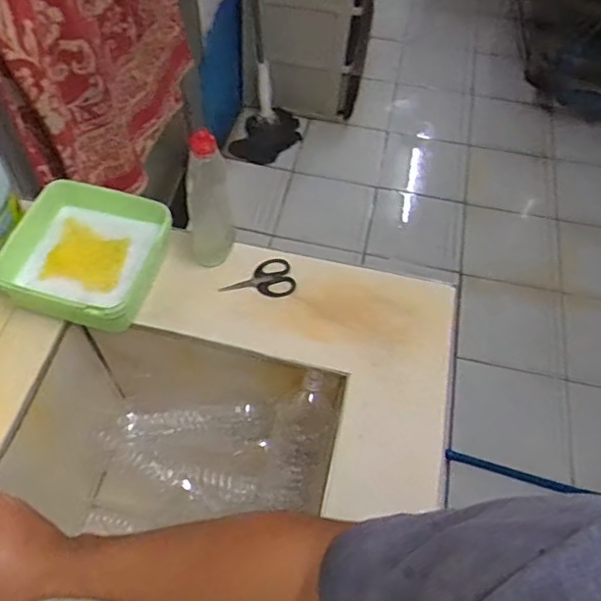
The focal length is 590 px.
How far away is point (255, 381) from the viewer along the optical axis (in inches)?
34.88

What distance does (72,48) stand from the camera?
1078 millimetres

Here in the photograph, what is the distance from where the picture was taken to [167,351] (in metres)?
0.881

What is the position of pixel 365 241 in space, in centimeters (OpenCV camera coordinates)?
(28.0, -25.8, 254.5)

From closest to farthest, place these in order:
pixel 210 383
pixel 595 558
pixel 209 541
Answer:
pixel 595 558
pixel 209 541
pixel 210 383

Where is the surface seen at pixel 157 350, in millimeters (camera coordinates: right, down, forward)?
(-220, 76, 893)

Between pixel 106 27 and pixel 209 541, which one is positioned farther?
pixel 106 27

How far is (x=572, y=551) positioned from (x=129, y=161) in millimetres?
1379

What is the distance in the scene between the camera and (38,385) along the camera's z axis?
0.779m

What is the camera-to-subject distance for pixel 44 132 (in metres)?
1.058

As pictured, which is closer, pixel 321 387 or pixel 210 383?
pixel 321 387

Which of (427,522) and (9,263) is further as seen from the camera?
(9,263)

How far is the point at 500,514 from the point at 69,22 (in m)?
1.111

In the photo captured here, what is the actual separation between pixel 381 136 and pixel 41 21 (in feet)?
6.102

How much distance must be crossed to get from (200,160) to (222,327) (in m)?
0.233

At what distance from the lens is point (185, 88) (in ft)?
6.755

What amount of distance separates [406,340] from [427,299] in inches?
2.85

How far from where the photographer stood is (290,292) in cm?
87.1

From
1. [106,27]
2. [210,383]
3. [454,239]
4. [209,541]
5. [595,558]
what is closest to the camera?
[595,558]

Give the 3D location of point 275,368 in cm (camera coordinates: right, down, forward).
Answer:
(-3.6, 9.6, 82.9)

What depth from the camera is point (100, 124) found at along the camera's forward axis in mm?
1252

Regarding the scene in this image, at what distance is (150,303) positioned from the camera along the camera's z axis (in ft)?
2.671

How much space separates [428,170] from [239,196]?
99.9 centimetres
